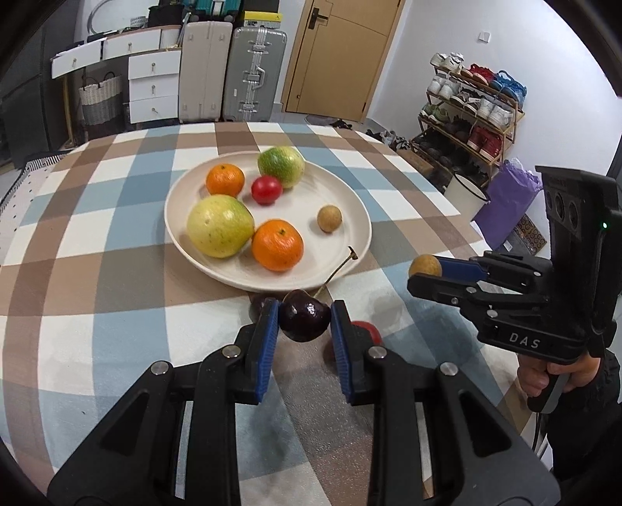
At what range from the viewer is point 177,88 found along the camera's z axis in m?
1.246

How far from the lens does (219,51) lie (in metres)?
1.142

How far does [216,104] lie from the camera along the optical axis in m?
1.445

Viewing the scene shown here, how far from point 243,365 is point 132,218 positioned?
24.2 centimetres

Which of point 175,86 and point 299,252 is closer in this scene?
point 299,252

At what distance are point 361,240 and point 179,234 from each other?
0.185 meters

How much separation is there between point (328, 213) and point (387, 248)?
0.091m

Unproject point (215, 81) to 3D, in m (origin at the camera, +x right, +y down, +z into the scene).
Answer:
(-0.619, -1.138, 1.307)

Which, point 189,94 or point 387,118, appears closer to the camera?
point 189,94

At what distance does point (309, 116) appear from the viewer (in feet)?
7.545

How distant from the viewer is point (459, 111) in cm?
136.4

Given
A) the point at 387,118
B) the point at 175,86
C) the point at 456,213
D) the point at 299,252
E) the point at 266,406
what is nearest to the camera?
the point at 266,406

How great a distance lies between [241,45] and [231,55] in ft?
0.320

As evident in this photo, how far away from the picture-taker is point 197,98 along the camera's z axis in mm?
1356

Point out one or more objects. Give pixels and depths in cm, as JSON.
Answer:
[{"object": "round cream plate", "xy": [362, 218], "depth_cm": 27.1}, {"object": "dark stemmed cherry", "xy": [305, 320], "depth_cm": 11.5}]

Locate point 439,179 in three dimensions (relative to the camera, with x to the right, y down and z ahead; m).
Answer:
(1.038, -0.497, 1.578)

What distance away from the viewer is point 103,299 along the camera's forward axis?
0.153 m

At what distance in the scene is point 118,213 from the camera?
0.223m
